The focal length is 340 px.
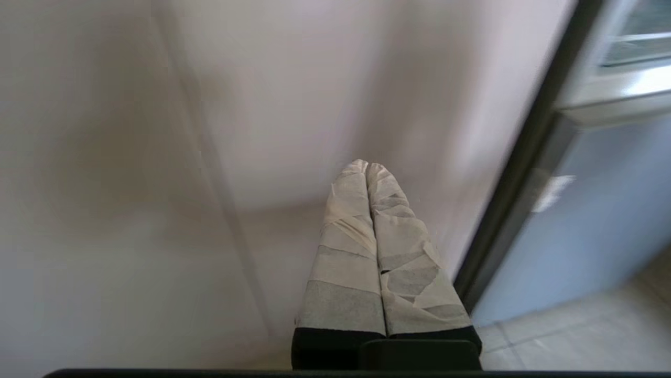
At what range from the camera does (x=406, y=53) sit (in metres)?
0.472

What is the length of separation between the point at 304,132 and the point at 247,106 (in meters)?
0.095

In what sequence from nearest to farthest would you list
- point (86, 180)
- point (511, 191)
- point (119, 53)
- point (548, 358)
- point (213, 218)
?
1. point (119, 53)
2. point (86, 180)
3. point (213, 218)
4. point (511, 191)
5. point (548, 358)

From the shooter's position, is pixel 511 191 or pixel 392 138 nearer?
pixel 392 138

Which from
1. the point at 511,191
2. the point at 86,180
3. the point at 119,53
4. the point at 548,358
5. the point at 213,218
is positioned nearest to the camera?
the point at 119,53

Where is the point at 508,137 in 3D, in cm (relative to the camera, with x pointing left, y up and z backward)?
(-32.9, 9.7, -64.0)

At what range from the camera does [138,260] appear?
0.633 m

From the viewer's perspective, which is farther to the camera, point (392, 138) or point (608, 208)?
point (608, 208)

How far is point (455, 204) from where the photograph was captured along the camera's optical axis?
75.2 centimetres

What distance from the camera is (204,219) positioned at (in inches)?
23.77

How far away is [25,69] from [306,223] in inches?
18.00

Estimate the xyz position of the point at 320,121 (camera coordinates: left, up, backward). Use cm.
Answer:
(1.8, 10.2, -51.9)

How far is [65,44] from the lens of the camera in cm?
37.1

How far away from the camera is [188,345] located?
0.916m

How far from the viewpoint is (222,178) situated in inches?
21.63

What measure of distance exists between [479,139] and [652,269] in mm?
1198

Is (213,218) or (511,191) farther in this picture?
(511,191)

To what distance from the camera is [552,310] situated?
1.180 metres

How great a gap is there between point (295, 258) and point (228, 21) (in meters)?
0.499

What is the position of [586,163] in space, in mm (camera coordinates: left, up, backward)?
(-456, 46, -612)

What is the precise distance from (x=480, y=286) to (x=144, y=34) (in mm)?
934

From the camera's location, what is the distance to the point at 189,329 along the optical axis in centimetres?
85.8

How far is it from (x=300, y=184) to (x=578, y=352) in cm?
110.9
